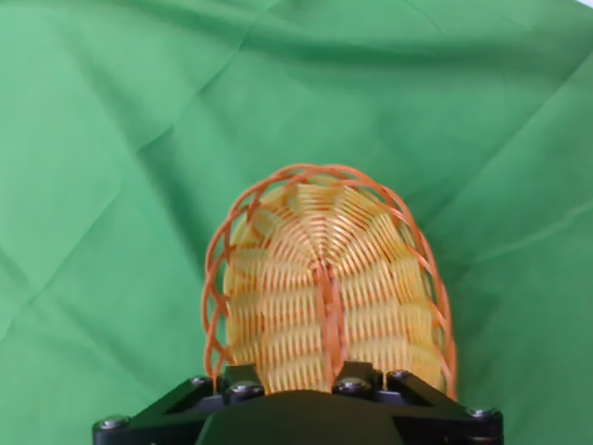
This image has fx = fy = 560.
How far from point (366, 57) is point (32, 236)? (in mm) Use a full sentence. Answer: The Euclidean distance from point (32, 236) to point (366, 57) measures 273 millimetres.
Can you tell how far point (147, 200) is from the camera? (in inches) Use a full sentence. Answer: Point (147, 200) is at a depth of 15.6 inches.
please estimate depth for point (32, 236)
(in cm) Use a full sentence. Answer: Point (32, 236) is at a depth of 41.8 centimetres.
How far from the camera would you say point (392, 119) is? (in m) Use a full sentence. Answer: In camera coordinates, point (392, 119) has a depth of 0.355 metres.
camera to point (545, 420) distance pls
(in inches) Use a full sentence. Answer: From the viewpoint of this photo, point (545, 420) is 12.9 inches away.
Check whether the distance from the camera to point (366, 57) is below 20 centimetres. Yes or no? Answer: no
